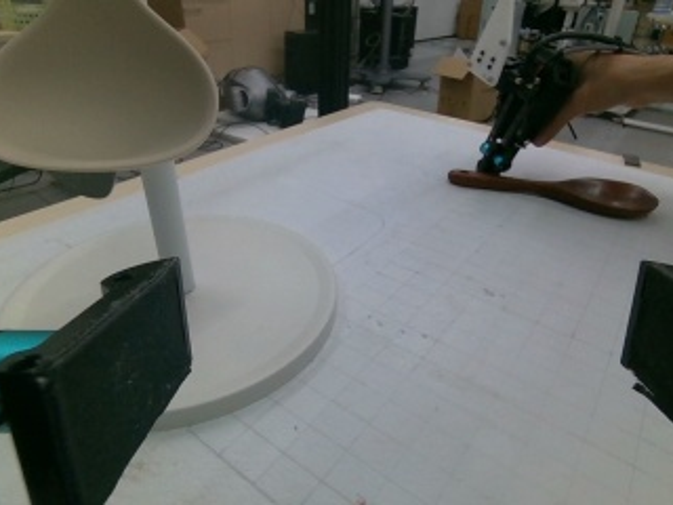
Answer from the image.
For this image, is the point at (274, 55) less than 100 cm away from the camera? (yes/no)
no

If you measured from the camera, would the point at (581, 110) or the point at (440, 428) be closer?
point at (440, 428)

How far does the camera sit from the point at (249, 344), in centimeters? Roughly is fine. Digits only.
27

Estimate the distance from the camera to the point at (167, 196). (in centimeters) Roughly is fine. Digits only.
27

The point at (371, 419): more than 9.8 cm from the lens or not? (yes/no)
yes

In this photo, does the point at (531, 211) lie less than 100 cm from the point the shot was taken from? (yes/no)
yes

Distance between the point at (440, 428) and the point at (274, 55) please
(in centimeters) Roughly is fine. Digits only.
350

